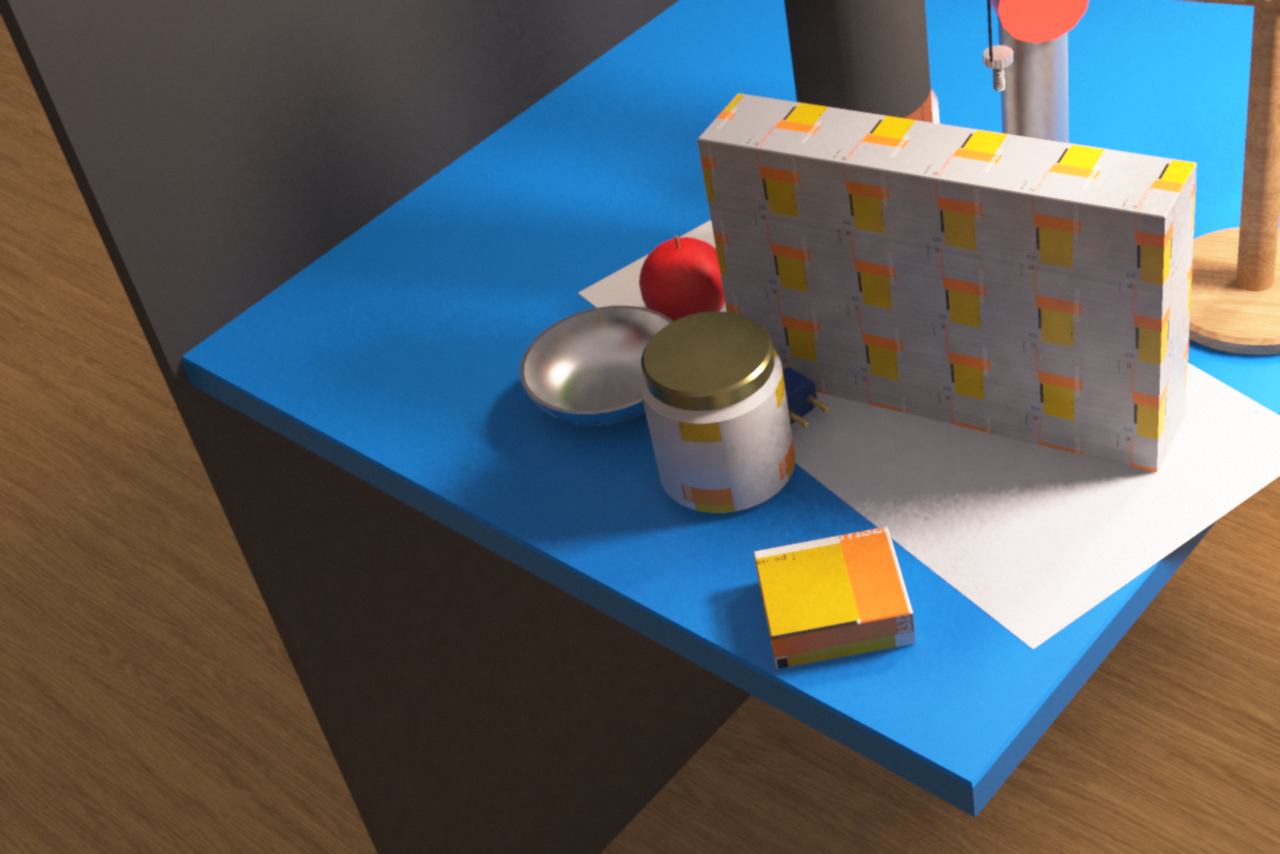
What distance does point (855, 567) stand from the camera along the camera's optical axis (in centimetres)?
102.6

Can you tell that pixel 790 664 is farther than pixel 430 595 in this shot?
No

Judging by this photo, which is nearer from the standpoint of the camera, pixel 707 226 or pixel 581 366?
pixel 581 366

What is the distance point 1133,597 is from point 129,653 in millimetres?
1730

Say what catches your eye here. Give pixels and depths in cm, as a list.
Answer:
- box [961,271]: 105.4 cm

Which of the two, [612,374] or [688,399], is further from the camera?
[612,374]

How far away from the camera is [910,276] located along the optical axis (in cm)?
107.7

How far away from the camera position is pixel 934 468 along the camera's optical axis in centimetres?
111.5

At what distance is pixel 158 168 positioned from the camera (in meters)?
1.268

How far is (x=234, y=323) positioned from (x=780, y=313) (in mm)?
454

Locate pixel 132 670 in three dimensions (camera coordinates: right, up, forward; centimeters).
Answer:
(-68.7, -33.0, 240.0)

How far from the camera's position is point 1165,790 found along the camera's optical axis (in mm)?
1985

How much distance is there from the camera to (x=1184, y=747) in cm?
202.3

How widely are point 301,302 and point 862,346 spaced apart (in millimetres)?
468

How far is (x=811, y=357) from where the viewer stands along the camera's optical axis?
1.168 metres

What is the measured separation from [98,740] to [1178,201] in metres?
1.757

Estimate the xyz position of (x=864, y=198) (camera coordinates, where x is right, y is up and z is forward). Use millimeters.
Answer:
(134, 136, 1055)

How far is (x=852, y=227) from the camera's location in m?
1.075
